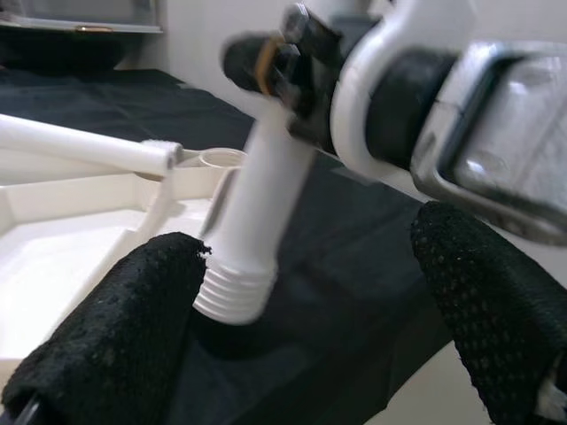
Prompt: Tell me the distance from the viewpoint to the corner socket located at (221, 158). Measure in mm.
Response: roughly 387 millimetres

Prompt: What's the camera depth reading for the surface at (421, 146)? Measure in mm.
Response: roughly 116 millimetres

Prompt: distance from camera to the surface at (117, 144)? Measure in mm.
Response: roughly 362 millimetres

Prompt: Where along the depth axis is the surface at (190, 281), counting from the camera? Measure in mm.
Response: roughly 92 millimetres

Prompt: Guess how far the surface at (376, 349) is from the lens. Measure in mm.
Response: roughly 266 millimetres

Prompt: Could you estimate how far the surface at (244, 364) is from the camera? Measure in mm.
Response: roughly 225 millimetres

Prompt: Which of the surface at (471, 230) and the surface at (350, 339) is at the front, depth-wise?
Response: the surface at (471, 230)

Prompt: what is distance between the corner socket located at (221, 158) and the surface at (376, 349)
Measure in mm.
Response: roughly 240 millimetres

